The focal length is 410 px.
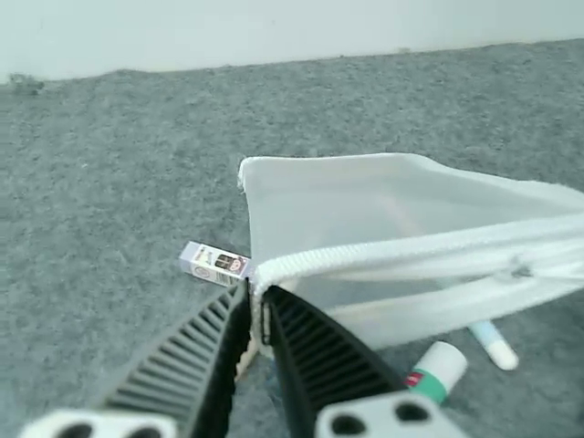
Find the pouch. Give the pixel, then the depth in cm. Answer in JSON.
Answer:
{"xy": [383, 210], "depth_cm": 25.8}

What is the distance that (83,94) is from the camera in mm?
370

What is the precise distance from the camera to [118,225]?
273 mm

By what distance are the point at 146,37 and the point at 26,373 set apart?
335 mm

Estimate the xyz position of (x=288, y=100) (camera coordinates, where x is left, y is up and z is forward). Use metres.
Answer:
(0.002, 0.104, 0.351)

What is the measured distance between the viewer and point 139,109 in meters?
0.351

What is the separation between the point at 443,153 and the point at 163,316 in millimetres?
229

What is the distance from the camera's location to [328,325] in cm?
10.5

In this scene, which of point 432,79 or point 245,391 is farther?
point 432,79

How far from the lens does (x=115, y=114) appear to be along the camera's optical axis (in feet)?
1.145

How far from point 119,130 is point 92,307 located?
0.159m

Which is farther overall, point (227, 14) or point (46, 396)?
point (227, 14)

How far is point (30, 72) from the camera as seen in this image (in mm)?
425

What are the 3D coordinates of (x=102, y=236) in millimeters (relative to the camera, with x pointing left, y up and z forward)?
(123, -9, 268)

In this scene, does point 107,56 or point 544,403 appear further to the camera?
point 107,56

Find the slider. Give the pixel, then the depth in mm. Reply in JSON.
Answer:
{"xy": [520, 270], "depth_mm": 168}

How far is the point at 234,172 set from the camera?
301mm

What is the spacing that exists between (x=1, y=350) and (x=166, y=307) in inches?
3.54

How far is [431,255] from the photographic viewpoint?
0.502 feet
